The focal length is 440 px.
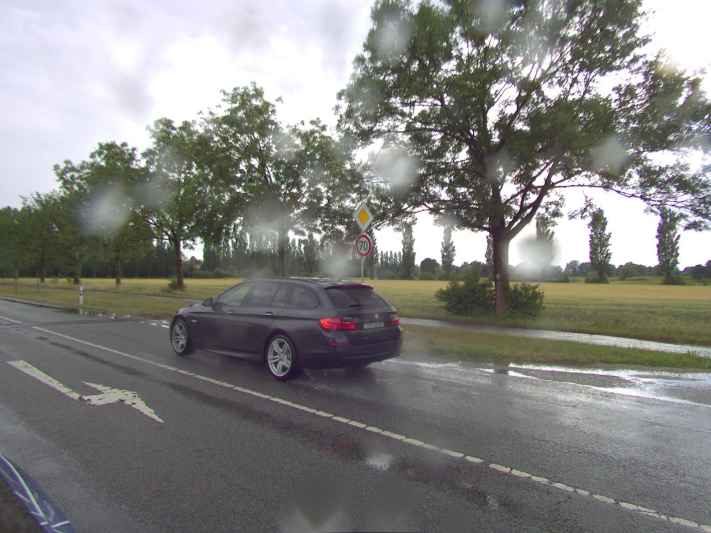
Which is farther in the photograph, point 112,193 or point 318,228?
point 112,193

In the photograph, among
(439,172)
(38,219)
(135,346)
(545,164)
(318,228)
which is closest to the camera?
(135,346)

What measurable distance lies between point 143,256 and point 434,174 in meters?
38.1

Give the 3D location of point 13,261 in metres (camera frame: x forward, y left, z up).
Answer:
(70.74, 52.47, 0.73)

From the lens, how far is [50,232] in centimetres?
5192

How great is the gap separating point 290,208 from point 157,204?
45.4ft

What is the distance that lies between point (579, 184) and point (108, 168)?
95.4ft

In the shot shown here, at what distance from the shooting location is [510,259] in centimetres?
1683

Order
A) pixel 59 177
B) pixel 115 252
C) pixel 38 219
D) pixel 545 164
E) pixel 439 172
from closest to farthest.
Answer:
pixel 545 164, pixel 439 172, pixel 59 177, pixel 115 252, pixel 38 219

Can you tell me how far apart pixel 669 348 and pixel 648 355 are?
220 centimetres

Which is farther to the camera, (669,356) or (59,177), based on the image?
(59,177)

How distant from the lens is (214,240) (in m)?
28.3

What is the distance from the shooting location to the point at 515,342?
10569mm

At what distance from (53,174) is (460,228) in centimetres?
2859

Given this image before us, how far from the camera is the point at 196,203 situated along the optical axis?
2738 cm

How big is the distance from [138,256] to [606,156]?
1796 inches

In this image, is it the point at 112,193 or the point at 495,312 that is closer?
the point at 495,312

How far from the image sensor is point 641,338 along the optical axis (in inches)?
472

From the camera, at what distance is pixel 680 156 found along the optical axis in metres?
11.8

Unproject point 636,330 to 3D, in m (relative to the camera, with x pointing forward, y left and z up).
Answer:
(12.67, -8.25, -1.82)

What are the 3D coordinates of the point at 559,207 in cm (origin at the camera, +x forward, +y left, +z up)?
(2124, -998, 281)

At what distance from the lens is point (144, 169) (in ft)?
112

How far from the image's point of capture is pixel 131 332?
12.2m
